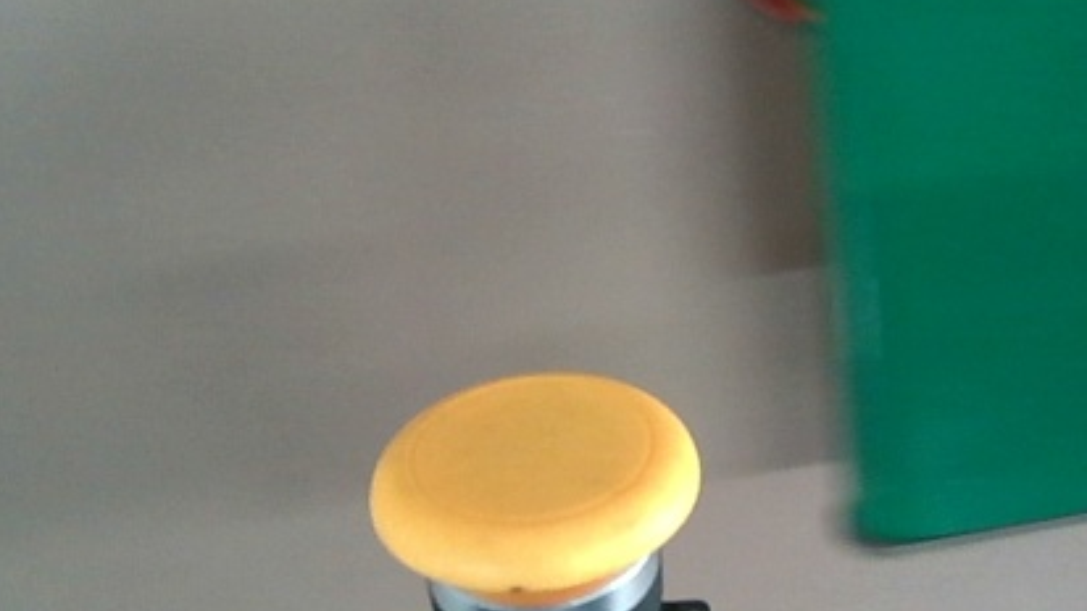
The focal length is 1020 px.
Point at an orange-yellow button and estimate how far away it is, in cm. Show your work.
Pixel: (535, 483)
Edges: (372, 489), (698, 489)
Size in pixels = 698 - 372 = 326 px
Real size ~ 3.8 cm
Depth = focal length * real size / size in pixels = 1020 * 3.8 / 326 = 11.9 cm
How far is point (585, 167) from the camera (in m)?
0.282
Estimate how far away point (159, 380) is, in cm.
30.1
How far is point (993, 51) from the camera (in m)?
0.208
